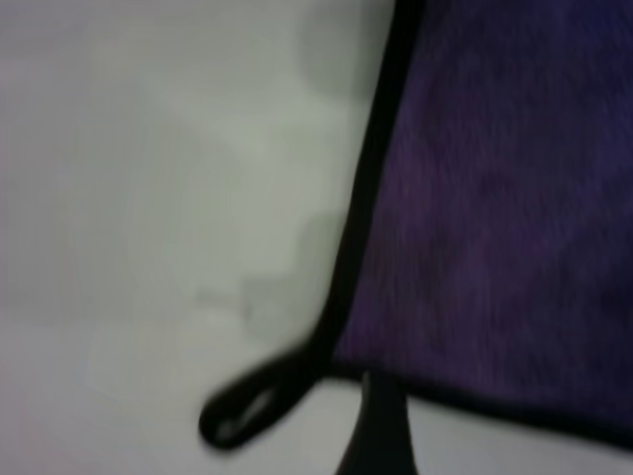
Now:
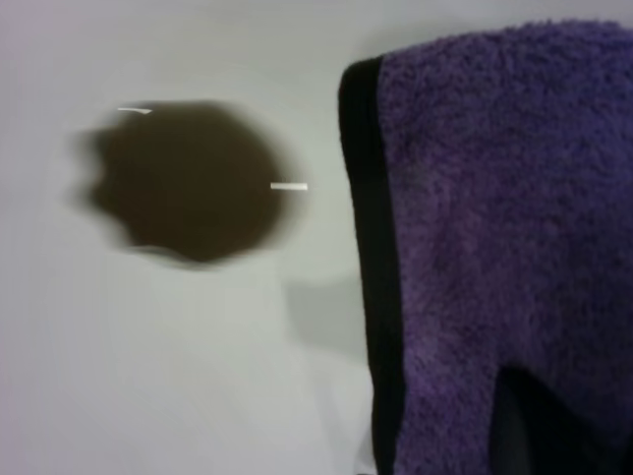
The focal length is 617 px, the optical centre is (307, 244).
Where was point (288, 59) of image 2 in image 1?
out of view
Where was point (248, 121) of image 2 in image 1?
out of view
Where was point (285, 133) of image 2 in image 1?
out of view
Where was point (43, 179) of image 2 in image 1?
out of view
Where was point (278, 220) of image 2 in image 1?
out of view
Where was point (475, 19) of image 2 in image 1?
out of view
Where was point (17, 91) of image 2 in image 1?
out of view
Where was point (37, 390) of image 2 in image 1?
out of view
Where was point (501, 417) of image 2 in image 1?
on the gripper
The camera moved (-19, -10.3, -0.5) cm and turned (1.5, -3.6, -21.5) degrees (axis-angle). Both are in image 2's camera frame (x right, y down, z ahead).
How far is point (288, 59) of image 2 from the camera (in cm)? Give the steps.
Same point in image 1: out of view, so can't triangulate
Estimated depth ≈ 20.4 cm
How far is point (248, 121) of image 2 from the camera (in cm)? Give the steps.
Same point in image 1: out of view, so can't triangulate
Estimated depth ≈ 20.9 cm
